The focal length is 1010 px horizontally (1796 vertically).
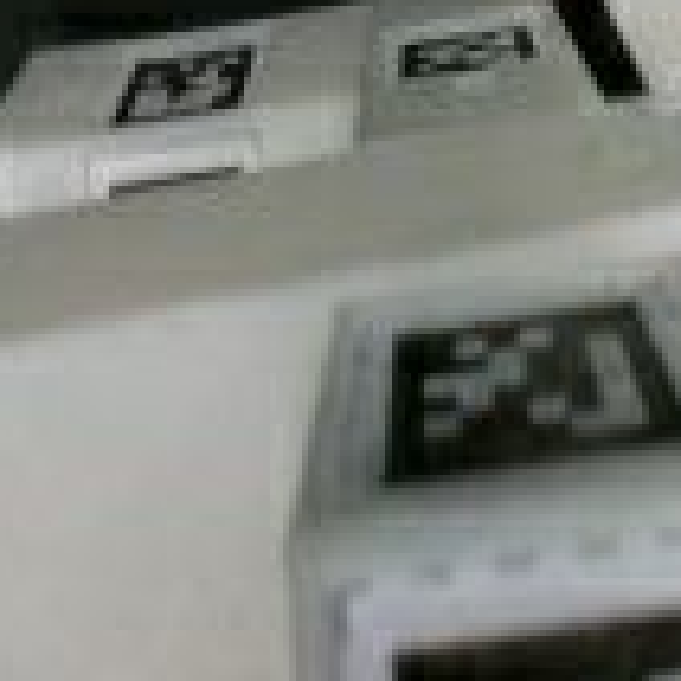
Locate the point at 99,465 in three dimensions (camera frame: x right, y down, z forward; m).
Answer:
(-0.023, 0.007, 0.105)

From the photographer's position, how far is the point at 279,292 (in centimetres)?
10.0

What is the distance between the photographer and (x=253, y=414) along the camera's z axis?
0.334ft

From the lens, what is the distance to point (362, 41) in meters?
0.15

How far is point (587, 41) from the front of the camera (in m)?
0.18

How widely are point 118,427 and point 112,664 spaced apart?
0.01 metres

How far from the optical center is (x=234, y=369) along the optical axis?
101 millimetres

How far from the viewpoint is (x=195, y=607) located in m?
0.11

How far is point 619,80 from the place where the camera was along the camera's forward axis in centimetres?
18.2

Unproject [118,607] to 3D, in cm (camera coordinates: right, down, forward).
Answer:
(-2.2, 1.5, 10.7)

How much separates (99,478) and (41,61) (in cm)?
8.7

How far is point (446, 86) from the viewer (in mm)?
130

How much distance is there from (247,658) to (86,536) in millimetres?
17

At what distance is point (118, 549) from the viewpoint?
0.11 meters

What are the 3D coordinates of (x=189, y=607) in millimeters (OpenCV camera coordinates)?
(-15, 15, 106)

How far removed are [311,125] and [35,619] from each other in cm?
5.0
